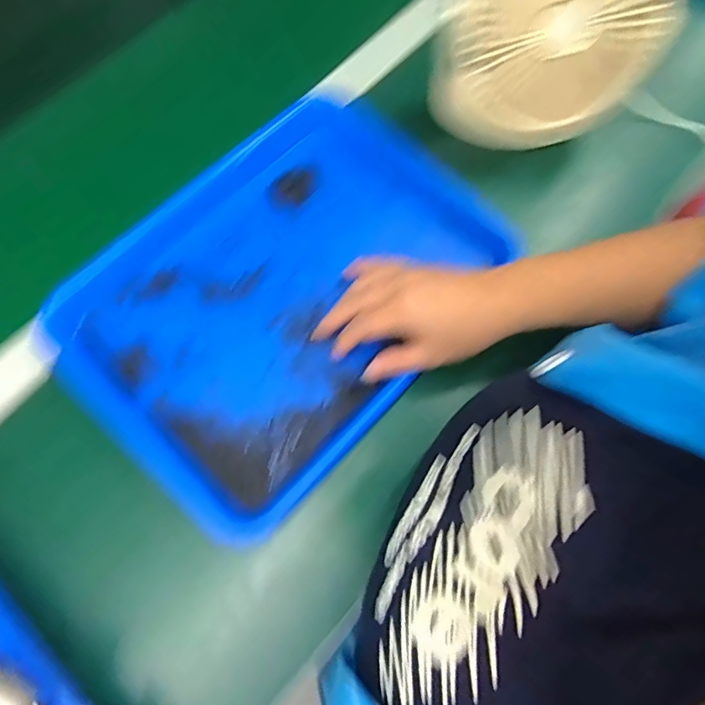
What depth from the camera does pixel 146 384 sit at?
0.375 m

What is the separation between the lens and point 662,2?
0.346 m

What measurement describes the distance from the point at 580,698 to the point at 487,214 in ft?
1.100

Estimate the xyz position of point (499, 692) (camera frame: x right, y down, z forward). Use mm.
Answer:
(65, 150, 213)

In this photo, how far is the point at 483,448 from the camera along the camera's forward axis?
10.66 inches

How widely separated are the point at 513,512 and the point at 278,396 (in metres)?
0.203

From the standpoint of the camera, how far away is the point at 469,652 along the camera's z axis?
0.229 m

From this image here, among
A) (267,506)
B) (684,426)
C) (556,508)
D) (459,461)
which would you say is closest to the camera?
(684,426)

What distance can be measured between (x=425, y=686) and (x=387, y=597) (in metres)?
0.050

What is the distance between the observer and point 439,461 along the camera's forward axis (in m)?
0.297

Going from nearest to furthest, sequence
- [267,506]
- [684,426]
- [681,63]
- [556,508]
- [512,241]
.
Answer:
1. [684,426]
2. [556,508]
3. [267,506]
4. [512,241]
5. [681,63]

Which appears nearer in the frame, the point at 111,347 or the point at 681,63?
the point at 111,347

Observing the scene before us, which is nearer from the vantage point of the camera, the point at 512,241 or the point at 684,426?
the point at 684,426

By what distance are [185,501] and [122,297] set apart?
0.555 feet

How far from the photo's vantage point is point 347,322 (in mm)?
370

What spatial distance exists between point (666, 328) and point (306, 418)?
24.1cm

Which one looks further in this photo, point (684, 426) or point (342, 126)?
point (342, 126)

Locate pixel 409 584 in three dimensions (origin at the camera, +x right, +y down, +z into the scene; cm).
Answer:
(3.1, 12.9, 26.8)

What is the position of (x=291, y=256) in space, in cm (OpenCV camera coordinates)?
(-5.4, -8.5, 42.7)

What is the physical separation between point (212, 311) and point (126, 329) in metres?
0.068

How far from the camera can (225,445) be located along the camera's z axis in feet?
1.209

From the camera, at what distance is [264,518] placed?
1.162 ft

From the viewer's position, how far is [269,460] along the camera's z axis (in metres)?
0.367
